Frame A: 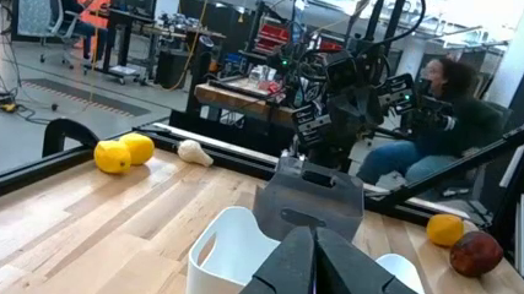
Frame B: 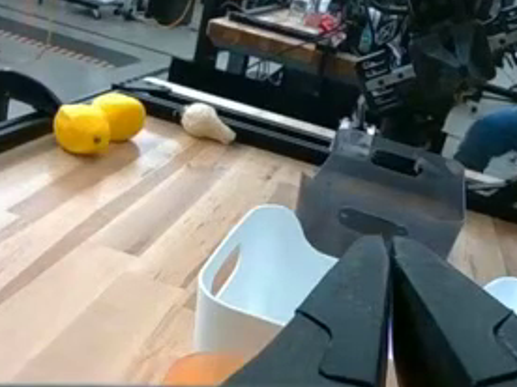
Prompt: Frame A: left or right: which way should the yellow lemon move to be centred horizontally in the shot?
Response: right

